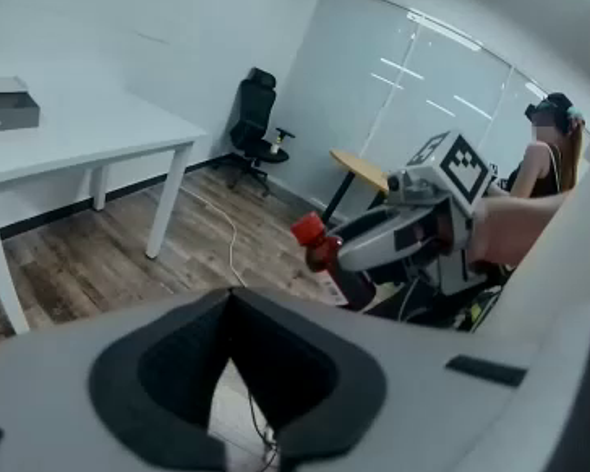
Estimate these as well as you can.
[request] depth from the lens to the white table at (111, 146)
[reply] 47.2cm
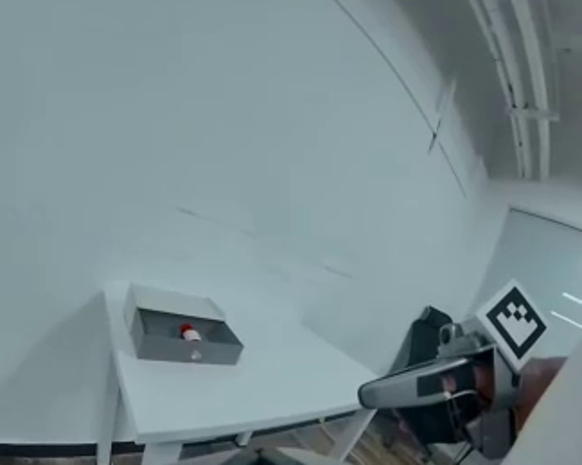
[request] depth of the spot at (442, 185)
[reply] 187.4cm
